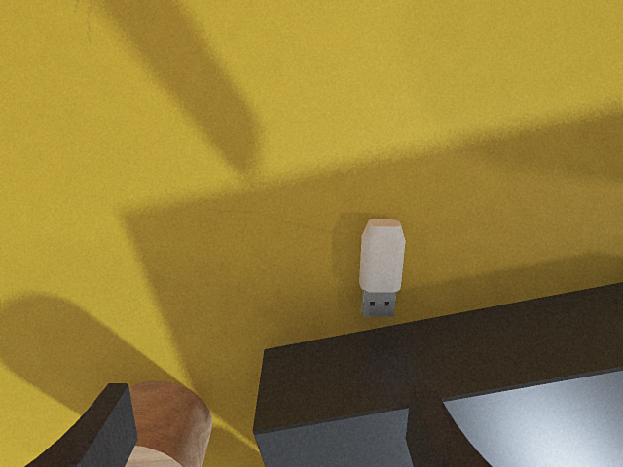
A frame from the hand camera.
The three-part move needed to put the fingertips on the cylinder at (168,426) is 0.042 metres left, 0.031 metres down and 0.026 metres forward.
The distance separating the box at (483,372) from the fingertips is 0.068 metres.
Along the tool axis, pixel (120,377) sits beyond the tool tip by 0.047 metres.
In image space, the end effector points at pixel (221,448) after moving down.
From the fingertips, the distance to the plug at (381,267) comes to 0.058 metres.
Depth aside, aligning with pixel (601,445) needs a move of 0.105 metres right and 0.020 metres down.
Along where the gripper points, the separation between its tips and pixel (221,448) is 0.048 metres.
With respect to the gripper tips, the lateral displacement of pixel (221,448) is 0.029 metres left.
